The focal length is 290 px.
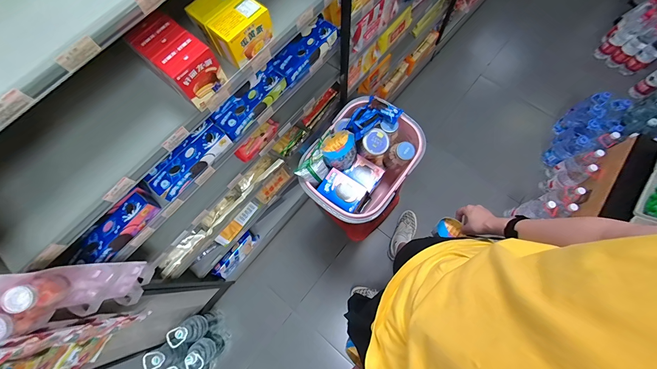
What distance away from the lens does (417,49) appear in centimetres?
165.5

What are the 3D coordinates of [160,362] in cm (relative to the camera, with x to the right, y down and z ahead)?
(-66.7, 70.7, 115.1)

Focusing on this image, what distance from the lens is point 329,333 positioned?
1524mm

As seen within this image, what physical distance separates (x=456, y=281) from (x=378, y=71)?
1.163m

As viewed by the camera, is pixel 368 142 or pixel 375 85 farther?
pixel 375 85

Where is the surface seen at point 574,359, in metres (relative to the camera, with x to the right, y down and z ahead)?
(0.186, 0.132, 0.218)

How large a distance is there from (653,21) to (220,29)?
270.7cm

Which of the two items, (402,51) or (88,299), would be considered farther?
(402,51)

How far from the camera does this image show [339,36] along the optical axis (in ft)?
2.761

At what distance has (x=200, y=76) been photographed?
0.541 meters

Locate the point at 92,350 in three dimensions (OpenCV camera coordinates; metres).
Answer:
(-0.628, 0.443, 0.771)

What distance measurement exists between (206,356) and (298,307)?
478 mm

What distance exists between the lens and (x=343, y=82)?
1.046 metres

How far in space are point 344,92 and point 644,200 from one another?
124.0 centimetres

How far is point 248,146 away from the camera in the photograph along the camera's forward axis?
2.885 ft

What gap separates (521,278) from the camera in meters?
0.339

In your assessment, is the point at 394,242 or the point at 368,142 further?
the point at 394,242

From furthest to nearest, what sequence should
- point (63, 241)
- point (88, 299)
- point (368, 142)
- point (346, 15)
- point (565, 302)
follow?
point (368, 142)
point (346, 15)
point (88, 299)
point (63, 241)
point (565, 302)

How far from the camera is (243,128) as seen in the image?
2.474 feet

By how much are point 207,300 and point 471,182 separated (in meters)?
1.597

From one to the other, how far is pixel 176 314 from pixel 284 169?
2.470 feet

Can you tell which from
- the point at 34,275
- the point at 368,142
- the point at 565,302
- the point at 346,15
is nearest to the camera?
the point at 565,302

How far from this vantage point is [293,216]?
1585mm
